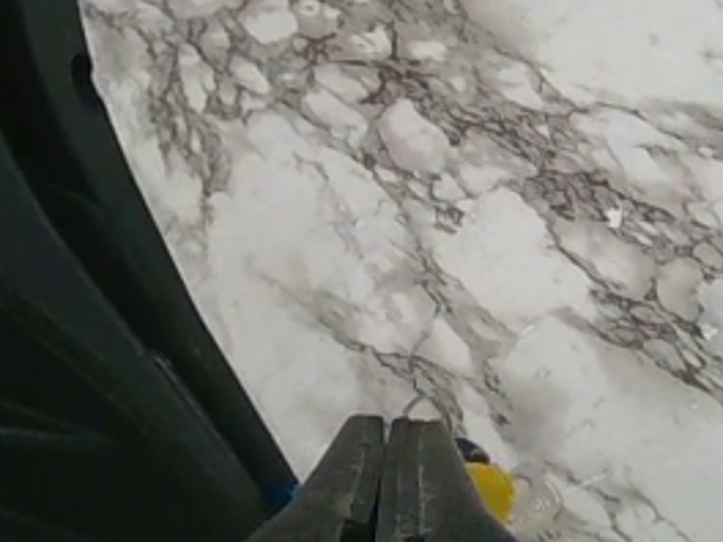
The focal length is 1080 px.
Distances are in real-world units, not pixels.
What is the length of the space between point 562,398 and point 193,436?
199 millimetres

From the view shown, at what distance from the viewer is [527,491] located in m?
0.318

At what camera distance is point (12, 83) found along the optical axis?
0.151 metres

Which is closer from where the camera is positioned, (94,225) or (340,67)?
(94,225)

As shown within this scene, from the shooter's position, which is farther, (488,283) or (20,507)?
(488,283)

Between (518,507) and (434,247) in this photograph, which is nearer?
(518,507)

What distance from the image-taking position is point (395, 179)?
0.399 metres

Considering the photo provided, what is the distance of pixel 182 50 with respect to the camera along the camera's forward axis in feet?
1.492

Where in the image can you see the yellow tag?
(491,488)

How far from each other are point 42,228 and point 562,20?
1.100 feet

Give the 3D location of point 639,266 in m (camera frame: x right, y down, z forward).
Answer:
(0.095, -0.001, 0.363)

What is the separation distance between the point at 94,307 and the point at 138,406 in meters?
0.015

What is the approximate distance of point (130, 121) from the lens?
1.421 feet

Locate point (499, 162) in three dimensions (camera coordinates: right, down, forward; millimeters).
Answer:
(52, -40, 398)

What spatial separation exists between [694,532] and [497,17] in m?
0.233

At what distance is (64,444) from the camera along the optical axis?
158 millimetres

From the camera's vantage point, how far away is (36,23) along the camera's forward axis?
0.152m

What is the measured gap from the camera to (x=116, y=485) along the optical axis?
0.531 feet
